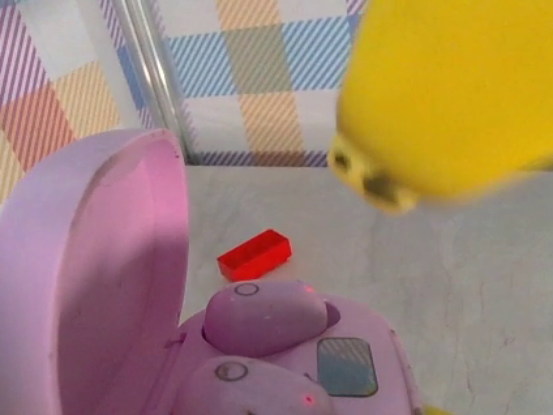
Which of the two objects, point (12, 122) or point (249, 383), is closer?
point (249, 383)

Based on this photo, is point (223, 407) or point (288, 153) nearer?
point (223, 407)

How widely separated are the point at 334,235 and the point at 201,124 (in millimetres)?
364

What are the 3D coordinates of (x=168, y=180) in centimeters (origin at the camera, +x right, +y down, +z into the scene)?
(-1.9, -0.5, 9.0)

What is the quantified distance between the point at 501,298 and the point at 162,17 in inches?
22.76

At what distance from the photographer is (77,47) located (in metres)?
0.657

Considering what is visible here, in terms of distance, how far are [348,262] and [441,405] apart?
0.574 feet

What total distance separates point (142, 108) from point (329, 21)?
0.998 feet

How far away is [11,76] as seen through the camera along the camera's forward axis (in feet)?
1.872

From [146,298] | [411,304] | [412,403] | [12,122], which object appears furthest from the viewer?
[12,122]

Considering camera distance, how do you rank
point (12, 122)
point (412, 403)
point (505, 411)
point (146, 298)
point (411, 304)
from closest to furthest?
1. point (412, 403)
2. point (146, 298)
3. point (505, 411)
4. point (411, 304)
5. point (12, 122)

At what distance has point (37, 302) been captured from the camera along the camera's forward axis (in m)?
0.045

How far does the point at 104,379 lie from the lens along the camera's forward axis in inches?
2.83

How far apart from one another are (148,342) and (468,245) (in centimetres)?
42.5

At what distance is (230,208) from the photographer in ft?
2.002

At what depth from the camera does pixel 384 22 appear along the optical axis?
44 millimetres

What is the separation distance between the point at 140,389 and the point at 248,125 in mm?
710

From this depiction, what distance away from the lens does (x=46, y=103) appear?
2.009 ft

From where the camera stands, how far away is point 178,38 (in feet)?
2.414

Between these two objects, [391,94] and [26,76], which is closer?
[391,94]

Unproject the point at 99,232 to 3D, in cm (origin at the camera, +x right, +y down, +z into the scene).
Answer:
(-2.5, 0.4, 7.2)

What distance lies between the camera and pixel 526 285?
0.403 meters

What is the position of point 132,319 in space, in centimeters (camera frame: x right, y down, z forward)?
(-2.4, 1.9, 8.4)
